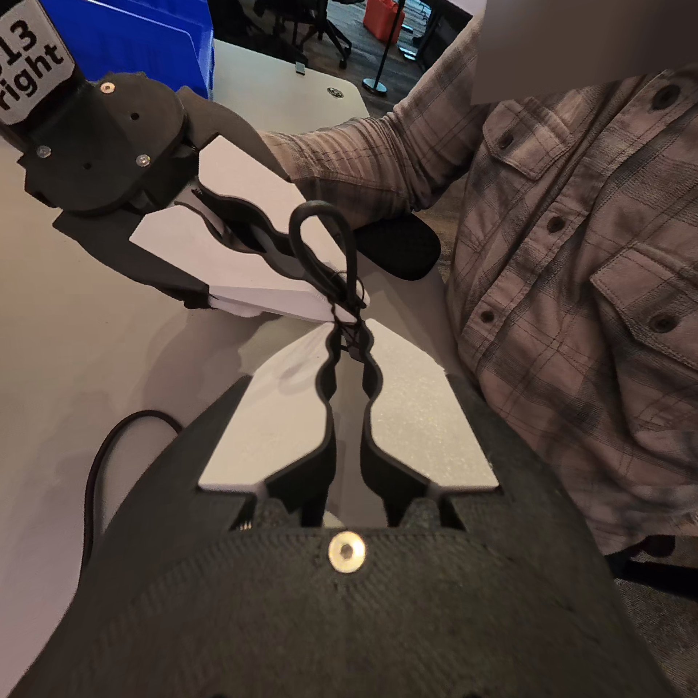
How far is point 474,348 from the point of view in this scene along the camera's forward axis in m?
0.31

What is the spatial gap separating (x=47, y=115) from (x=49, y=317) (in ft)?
0.58

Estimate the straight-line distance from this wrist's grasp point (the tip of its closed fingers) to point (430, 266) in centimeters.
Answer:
31.2

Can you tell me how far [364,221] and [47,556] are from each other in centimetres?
40.1

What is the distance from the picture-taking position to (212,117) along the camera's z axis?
0.442 feet

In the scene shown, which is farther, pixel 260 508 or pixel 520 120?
pixel 520 120

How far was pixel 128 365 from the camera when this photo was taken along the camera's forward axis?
24.1cm

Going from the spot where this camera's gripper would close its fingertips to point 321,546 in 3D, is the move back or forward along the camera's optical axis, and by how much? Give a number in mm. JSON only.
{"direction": "back", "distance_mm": 93}

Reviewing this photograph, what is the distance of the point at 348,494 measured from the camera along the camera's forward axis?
24.6 cm

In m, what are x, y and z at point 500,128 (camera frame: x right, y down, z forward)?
(0.142, -0.206, 0.274)

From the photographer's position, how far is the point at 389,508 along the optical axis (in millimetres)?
247

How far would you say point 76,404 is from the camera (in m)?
0.22

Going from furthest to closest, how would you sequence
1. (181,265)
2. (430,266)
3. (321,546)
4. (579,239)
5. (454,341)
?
(430,266) > (454,341) > (579,239) > (181,265) > (321,546)

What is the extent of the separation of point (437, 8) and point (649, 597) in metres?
1.87

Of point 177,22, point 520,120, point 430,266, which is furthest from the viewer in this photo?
point 177,22

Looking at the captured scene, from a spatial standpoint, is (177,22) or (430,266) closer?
(430,266)

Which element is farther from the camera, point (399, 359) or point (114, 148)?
point (114, 148)

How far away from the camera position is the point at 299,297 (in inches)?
4.90

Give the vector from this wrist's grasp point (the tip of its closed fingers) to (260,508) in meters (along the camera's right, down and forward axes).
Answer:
(-0.018, 0.042, -0.084)

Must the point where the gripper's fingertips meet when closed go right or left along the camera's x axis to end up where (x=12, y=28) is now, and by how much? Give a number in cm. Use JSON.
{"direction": "left", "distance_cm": 11.7}

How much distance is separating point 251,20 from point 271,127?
258.1 cm

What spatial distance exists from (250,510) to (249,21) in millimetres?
3162

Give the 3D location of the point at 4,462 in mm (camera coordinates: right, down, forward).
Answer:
(-224, 74, 190)

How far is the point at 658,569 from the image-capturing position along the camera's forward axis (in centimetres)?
45.6

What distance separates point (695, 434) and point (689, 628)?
163.4 centimetres

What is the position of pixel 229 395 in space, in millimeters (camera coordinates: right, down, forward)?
(-35, 14, 86)

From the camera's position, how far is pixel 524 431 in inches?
11.80
